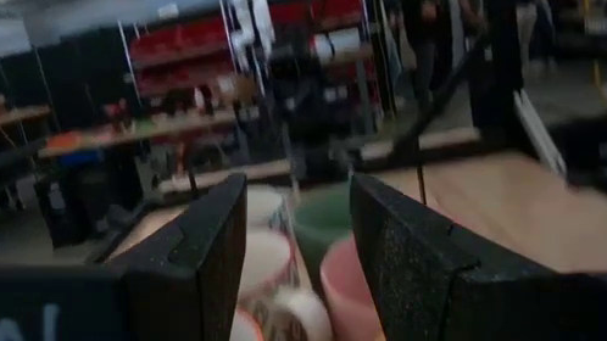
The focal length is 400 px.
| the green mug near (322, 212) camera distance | 338 mm |
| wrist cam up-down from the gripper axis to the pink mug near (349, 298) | down by 107 mm |
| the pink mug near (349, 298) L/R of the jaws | right |
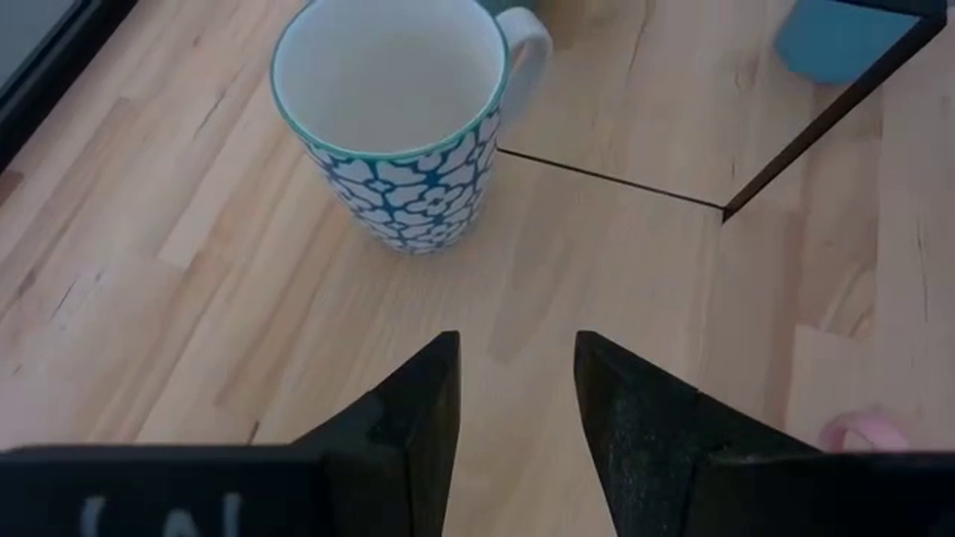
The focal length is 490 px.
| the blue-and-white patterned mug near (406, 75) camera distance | 185 mm |
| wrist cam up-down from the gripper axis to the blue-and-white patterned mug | up by 64 mm |
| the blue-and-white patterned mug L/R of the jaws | left |
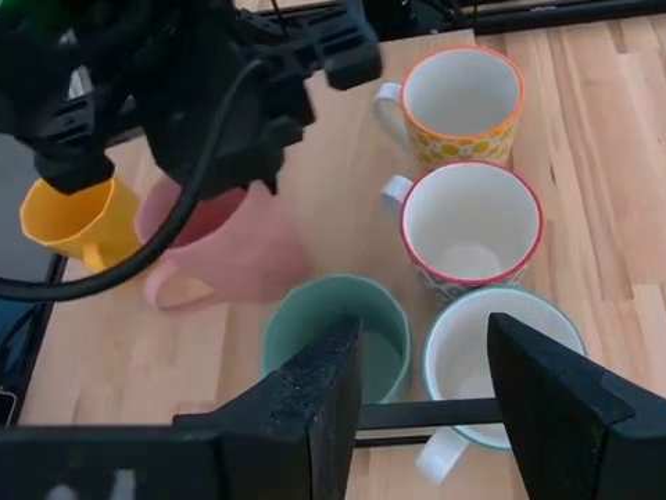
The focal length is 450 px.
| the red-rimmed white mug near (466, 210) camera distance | 323 mm |
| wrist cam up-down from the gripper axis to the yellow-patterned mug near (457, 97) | up by 46 mm |
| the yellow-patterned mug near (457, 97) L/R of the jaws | right |
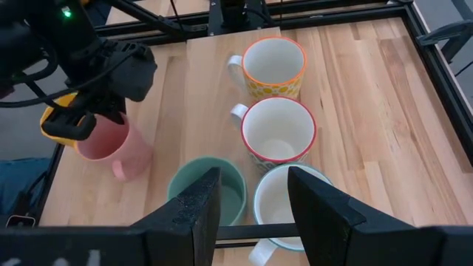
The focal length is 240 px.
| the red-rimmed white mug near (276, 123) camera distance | 327 mm |
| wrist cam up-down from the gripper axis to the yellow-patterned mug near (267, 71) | up by 18 mm |
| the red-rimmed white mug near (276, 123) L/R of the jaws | right |
